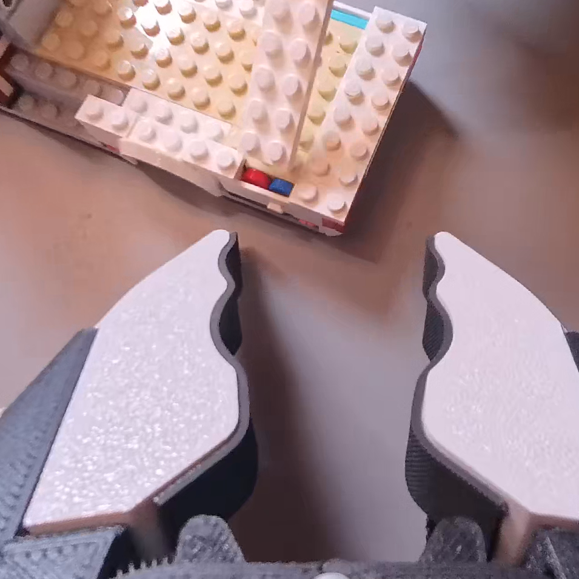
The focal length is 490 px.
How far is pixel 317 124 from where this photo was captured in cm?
13.5

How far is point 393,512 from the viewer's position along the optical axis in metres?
0.134

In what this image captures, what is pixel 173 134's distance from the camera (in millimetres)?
135

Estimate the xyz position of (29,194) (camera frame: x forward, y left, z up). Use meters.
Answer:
(0.162, 0.081, 0.031)

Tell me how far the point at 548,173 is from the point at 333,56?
7.6cm

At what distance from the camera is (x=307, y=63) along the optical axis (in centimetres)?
11.0

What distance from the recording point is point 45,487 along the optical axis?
2.72 inches

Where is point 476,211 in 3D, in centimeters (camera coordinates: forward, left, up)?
(14.6, -5.9, 2.5)

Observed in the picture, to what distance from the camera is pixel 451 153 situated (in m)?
0.150

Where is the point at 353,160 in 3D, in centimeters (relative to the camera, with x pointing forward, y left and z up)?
(13.1, -1.8, 3.6)

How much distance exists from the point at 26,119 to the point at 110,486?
0.464ft

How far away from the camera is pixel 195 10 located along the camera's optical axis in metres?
0.145

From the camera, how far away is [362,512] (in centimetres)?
13.5

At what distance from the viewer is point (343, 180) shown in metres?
0.129
